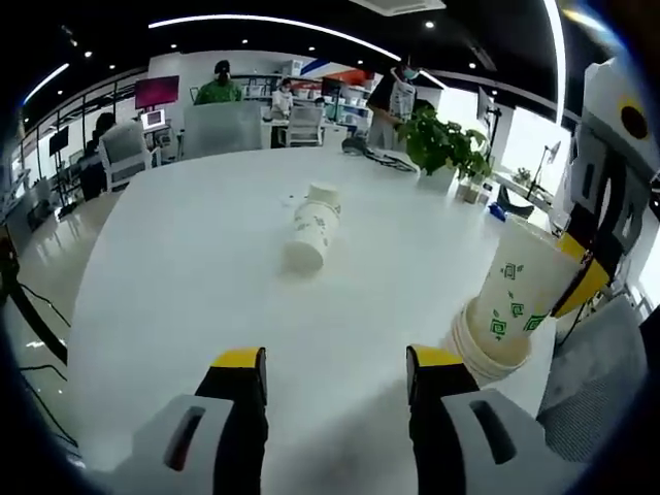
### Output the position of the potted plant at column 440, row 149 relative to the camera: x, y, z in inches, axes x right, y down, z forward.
(14.6, -13.4, 25.4)

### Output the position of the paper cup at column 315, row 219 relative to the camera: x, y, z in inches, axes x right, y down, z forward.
(-1.1, -1.4, 11.4)

